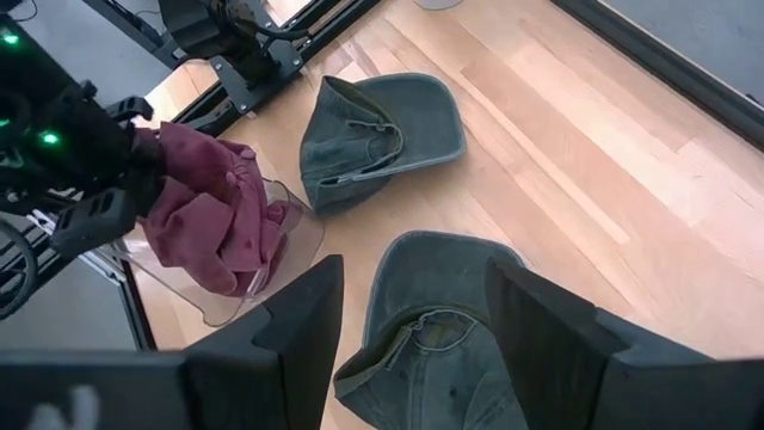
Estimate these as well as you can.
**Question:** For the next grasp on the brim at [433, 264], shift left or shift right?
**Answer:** Right

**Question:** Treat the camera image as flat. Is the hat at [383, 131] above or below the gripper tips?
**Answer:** Above

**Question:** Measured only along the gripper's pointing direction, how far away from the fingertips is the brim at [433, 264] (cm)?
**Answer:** 27.7 cm

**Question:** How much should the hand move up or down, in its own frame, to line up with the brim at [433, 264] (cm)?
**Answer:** Down 14.1 cm

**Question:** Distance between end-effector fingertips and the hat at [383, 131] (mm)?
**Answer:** 418 mm

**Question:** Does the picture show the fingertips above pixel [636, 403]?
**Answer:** Yes

